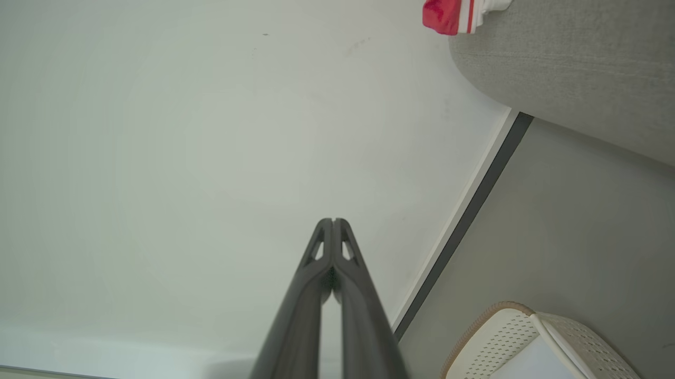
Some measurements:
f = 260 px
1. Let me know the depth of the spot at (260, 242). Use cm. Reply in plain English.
69.0 cm, roughly.
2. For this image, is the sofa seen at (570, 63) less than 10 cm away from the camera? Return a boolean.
False
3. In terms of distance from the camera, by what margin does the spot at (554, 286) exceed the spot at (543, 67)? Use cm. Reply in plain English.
Around 25.4 cm deeper.
